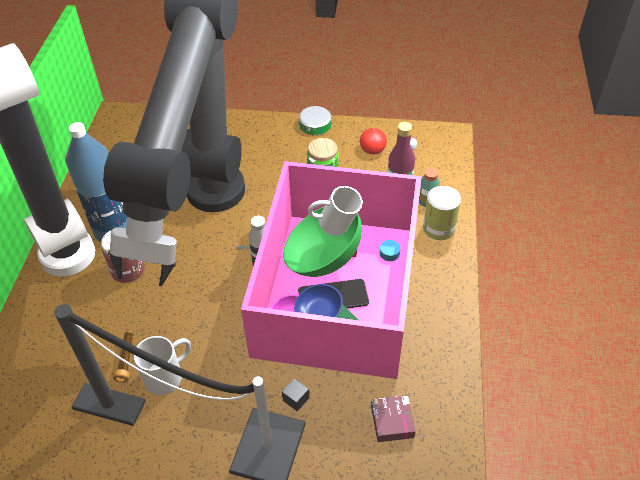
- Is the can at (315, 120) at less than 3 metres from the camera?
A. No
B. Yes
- B.
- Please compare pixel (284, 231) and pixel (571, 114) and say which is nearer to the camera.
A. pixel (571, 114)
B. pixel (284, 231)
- B.
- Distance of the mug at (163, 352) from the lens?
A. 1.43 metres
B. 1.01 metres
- A.
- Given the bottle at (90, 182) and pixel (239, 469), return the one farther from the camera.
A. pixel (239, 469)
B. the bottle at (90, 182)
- B.
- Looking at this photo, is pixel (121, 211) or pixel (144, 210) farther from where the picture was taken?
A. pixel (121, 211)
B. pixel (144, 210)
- A.
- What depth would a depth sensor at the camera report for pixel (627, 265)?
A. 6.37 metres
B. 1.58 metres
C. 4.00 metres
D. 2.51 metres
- D.
